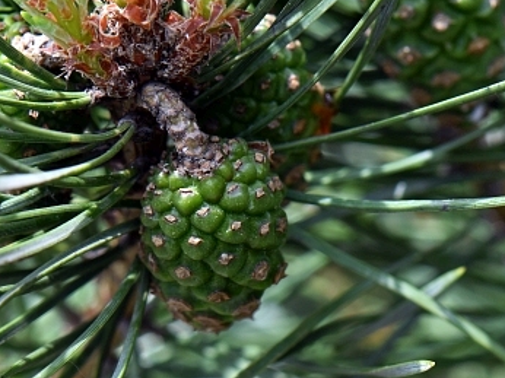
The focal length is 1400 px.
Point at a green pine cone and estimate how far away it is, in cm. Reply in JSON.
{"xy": [215, 237], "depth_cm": 22.2}
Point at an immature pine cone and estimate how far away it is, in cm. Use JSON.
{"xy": [442, 10], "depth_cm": 25.5}
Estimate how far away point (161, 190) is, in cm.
22.3
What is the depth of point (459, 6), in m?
0.255
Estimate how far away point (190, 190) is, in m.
0.220
